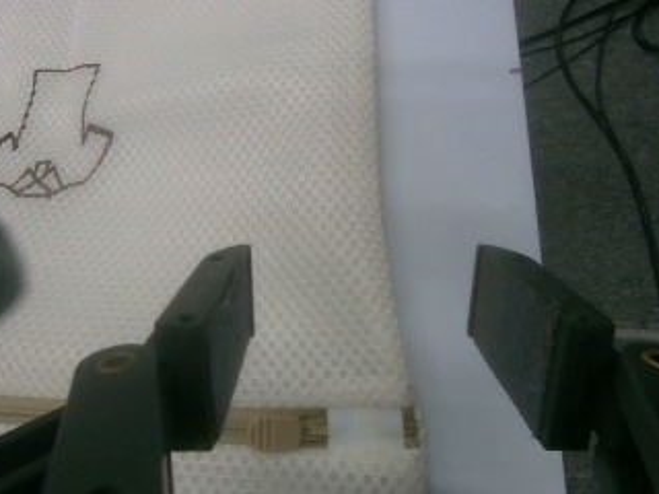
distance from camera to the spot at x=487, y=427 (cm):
14
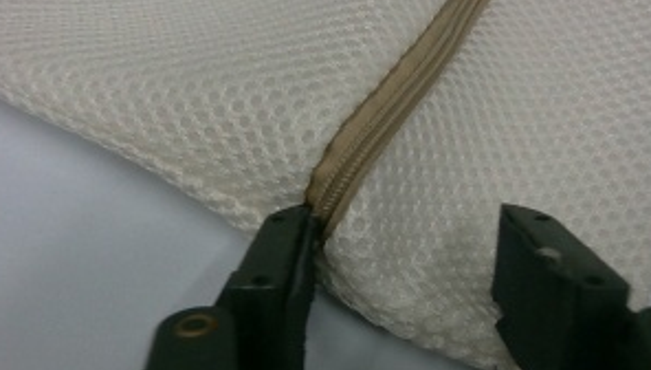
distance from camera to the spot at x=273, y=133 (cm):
10
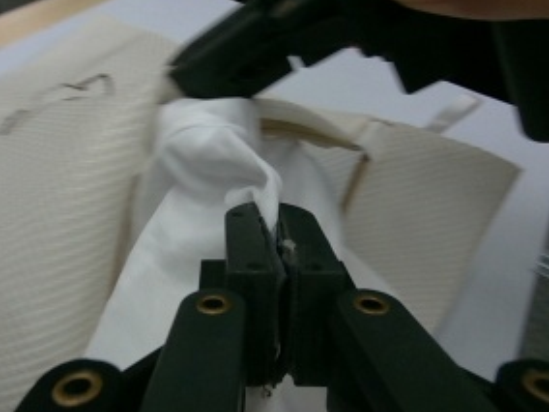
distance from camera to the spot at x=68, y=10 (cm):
45
